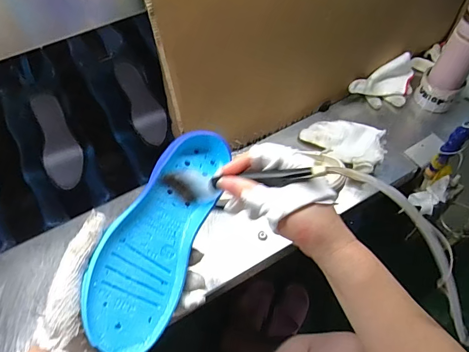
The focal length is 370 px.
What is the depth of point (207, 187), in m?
0.337
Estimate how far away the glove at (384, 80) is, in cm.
79.5
